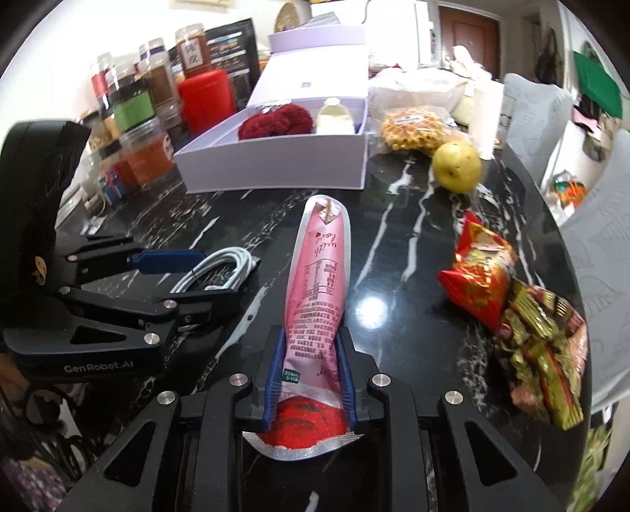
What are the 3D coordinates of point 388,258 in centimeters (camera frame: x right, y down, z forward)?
(5.6, -0.7, 16.7)

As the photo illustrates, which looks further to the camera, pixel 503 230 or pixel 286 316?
pixel 503 230

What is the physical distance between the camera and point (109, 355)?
0.212ft

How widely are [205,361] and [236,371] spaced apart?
0.074 feet

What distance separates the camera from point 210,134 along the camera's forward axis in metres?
0.295

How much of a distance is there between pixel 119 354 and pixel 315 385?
82mm

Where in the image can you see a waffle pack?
(414, 130)

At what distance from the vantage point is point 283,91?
35.9cm

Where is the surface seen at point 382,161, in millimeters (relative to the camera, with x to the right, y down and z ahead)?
(89, -132, 270)

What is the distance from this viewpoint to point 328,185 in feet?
0.765

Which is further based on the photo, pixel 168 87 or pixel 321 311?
pixel 168 87

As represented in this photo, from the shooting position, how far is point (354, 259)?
17.1 centimetres

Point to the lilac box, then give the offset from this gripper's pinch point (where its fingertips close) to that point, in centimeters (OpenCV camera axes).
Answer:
(276, 167), offset (-3.5, -13.9, 10.2)

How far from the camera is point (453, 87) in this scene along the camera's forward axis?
24.5 centimetres

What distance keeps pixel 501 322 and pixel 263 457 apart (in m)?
0.140

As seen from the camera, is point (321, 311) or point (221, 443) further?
point (321, 311)

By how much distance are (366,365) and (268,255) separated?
0.392ft

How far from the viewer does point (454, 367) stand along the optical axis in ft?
0.358

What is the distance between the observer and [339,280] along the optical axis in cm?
12.1

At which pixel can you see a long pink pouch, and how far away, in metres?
(320, 276), 0.120 metres
